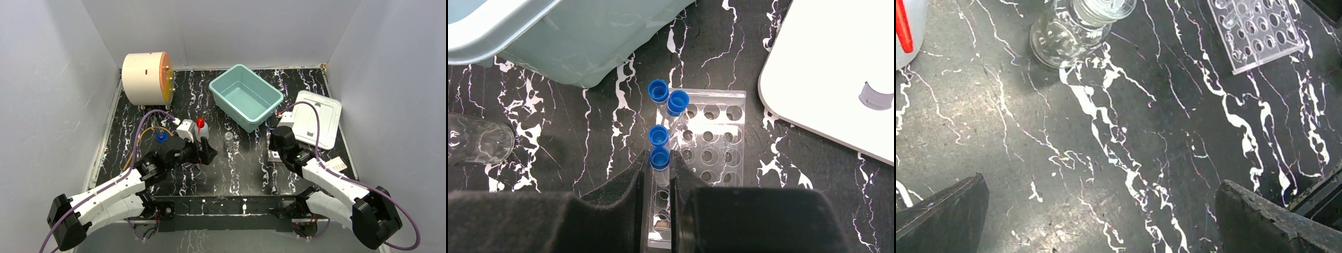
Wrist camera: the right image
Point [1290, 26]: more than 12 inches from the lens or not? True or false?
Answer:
true
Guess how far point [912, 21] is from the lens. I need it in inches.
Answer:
8 inches
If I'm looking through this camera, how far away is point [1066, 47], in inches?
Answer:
11 inches
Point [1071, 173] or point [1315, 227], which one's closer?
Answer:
point [1315, 227]
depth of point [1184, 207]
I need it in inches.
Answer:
13 inches
